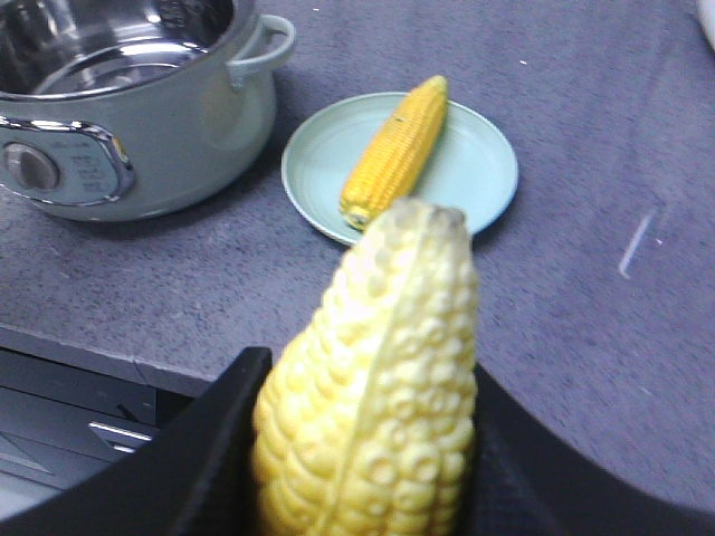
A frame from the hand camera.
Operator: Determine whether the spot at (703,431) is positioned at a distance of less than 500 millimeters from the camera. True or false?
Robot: True.
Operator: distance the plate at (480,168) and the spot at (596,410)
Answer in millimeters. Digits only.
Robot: 220
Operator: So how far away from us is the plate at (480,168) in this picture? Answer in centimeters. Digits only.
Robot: 48.5
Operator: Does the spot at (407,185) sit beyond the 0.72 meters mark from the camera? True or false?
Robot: False.
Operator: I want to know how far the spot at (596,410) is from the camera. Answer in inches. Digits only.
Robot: 14.3
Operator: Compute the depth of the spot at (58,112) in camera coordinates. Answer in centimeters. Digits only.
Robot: 35.2
